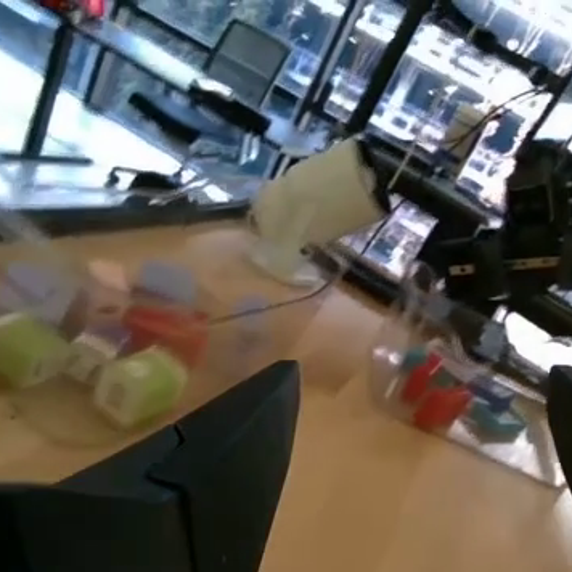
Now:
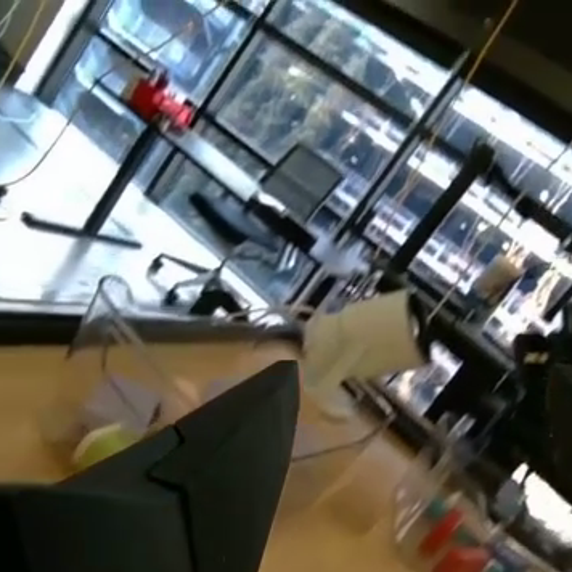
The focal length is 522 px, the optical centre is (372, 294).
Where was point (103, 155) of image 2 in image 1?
[24, 66]
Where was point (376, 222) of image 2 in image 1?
[334, 97]
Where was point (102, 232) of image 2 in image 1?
[44, 152]
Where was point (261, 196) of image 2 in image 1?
[201, 82]
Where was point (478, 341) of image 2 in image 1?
[449, 196]
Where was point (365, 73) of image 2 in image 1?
out of view
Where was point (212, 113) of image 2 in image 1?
[135, 0]
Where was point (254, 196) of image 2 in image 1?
[194, 83]
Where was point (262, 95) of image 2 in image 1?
out of view
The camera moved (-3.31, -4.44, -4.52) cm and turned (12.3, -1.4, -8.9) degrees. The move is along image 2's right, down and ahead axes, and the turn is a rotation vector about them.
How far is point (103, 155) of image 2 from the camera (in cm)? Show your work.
Same point in image 1: (24, 66)
Lens distortion: small
Without the rotation = (24, 66) rotated by (-12.3, 1.4, 8.9) degrees = (94, 147)
Disparity in x = 94 - 103 = -9 px, too small to triangulate
Estimated depth: about 404.6 cm
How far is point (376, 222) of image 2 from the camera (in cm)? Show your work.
Same point in image 1: (334, 97)
Lens distortion: small
Without the rotation = (334, 97) rotated by (-12.3, 1.4, 8.9) degrees = (369, 215)
Disparity in x = 369 - 376 = -7 px, too small to triangulate
Estimated depth: about 367.7 cm
